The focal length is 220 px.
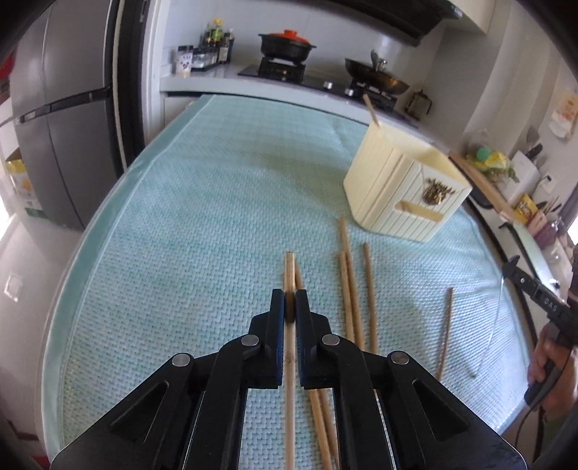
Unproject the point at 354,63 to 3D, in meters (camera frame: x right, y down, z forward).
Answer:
(0.283, -0.745, 0.696)

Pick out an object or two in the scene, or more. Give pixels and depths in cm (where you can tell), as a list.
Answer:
- light blue woven mat (199, 217): 25.2 cm
- wok (376, 74): 66.6 cm
- cream ribbed utensil holder (405, 188): 24.5 cm
- grey fridge (61, 109)
- wooden chopstick (289, 268): 14.4 cm

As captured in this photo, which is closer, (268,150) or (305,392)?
(305,392)

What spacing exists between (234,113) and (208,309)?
0.491 metres

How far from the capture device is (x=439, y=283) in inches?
10.95

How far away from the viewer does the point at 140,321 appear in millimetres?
159

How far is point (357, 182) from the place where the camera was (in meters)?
0.316

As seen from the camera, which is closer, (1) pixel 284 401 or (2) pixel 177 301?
(1) pixel 284 401

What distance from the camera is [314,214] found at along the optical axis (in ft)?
0.998

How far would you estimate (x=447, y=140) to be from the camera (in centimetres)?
83.3

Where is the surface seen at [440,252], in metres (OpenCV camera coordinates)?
(0.267, 0.022, 0.324)

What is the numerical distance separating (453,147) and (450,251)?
836 mm

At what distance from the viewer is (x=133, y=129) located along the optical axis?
1.831 ft

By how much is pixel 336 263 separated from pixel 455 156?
73.3 cm

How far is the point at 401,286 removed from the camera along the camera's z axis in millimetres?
255

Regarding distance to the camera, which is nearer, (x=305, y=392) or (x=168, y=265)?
(x=305, y=392)

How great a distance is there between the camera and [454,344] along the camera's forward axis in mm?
212

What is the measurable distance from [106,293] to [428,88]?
1.583 meters
